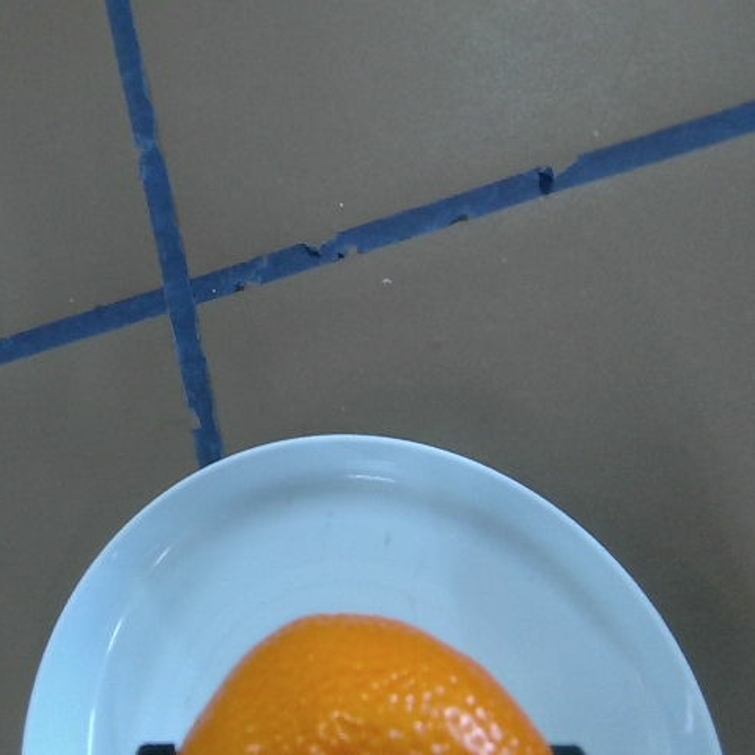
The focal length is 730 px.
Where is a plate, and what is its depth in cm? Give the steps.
Pixel: (405, 530)
Endpoints: (73, 595), (644, 595)
Size in the image = 644 - 73 = 571 px
Physical size ≈ 15.9 cm
Depth = focal length * physical size / size in the image = 730 * 15.9 / 571 = 20.3 cm
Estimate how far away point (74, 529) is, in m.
0.245
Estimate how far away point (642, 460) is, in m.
0.207
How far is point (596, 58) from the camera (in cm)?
23.5
